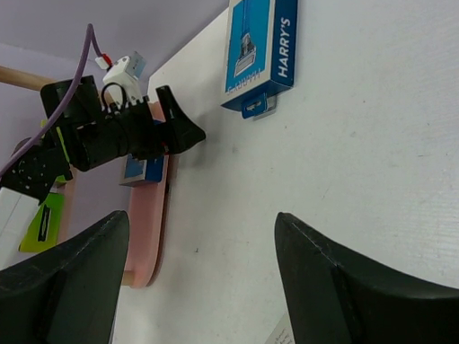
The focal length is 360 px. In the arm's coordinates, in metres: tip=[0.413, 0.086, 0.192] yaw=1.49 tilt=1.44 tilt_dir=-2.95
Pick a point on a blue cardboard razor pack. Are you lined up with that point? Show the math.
Blue cardboard razor pack: at (262, 17)
Going straight down, the gripper lands at: (453, 249)
Offset right in the image ~ -0.123 m
Offset up in the image ~ 0.298 m
Image right, in the arm's axes = (cos(yaw), sin(yaw)) = (cos(1.49), sin(1.49)) = (0.081, 0.997)
Image up, in the arm's axes = (-sin(yaw), cos(yaw)) = (-0.997, 0.081)
Move = offset right * image right + offset up * image up = -0.123 * (0.081, 0.997) + 0.298 * (-0.997, 0.081) = (-0.307, -0.098) m
Target = tip + move = (0.413, 0.086) + (-0.307, -0.098) = (0.106, -0.012) m
Length of the move = sqrt((-0.307)**2 + (-0.098)**2) = 0.322 m
Lined up (within 0.02 m)? 0.322 >= 0.02, so no
